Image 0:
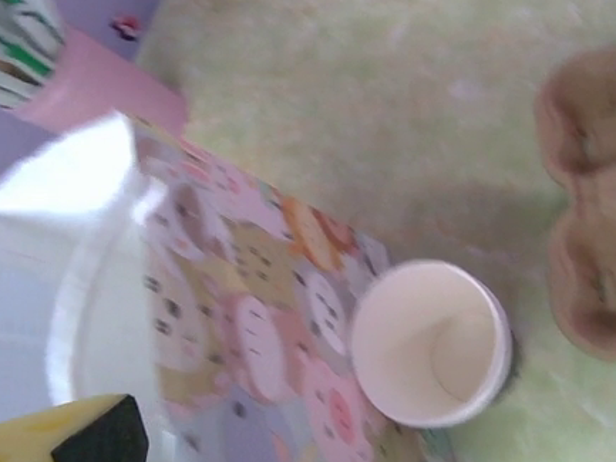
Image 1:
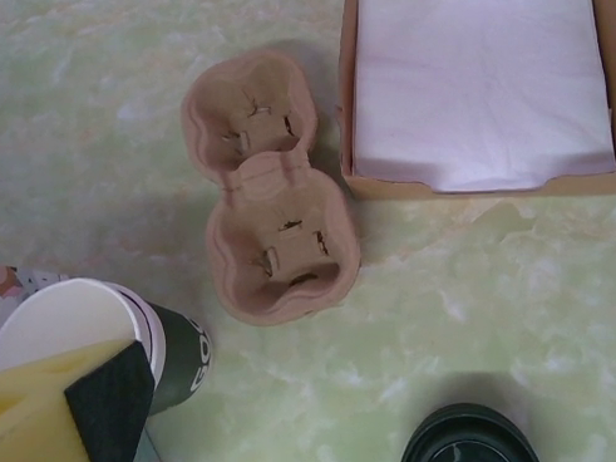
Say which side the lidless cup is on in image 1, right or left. left
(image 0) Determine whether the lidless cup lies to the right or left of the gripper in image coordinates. right
